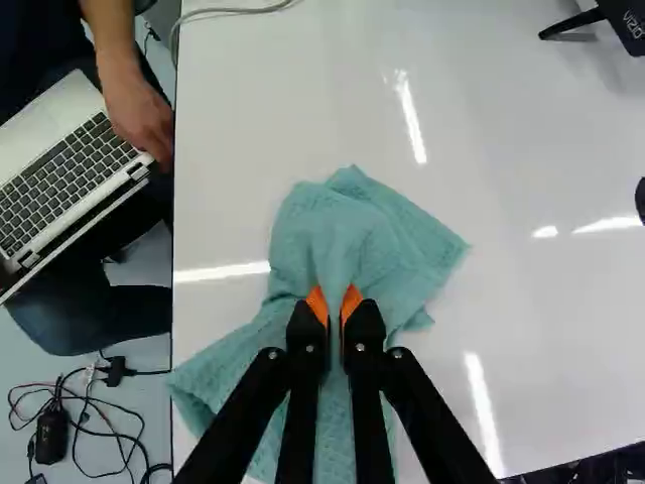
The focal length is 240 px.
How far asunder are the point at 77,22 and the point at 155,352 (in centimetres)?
101.0

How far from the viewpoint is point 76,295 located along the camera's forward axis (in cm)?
41.6

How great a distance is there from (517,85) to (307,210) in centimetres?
28.9

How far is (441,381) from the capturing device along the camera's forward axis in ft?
0.651

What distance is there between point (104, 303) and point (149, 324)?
0.552 ft

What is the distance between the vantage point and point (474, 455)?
0.080 metres

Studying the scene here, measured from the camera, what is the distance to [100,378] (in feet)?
2.991

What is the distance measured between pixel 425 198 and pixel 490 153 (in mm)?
87

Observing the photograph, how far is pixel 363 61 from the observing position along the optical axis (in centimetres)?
28.0

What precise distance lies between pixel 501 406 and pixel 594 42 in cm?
44.8

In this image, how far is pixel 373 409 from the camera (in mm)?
97

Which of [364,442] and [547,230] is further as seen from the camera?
[547,230]

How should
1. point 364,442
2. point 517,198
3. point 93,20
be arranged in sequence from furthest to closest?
point 93,20, point 517,198, point 364,442

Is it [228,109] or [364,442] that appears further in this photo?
[228,109]

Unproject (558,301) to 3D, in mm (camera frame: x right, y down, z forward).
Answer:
(203, 45, 212)

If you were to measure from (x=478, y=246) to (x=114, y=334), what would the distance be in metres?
0.668

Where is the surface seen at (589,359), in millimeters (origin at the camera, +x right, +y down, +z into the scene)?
(221, 93, 200)

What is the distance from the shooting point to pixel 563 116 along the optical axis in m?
0.257

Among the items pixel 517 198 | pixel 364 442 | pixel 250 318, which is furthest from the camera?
pixel 517 198

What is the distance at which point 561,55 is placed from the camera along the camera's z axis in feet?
0.912

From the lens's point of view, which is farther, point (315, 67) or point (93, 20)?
point (93, 20)

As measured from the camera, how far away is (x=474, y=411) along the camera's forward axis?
0.632 ft

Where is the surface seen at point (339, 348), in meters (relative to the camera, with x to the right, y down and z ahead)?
(0.004, 0.059, 0.145)
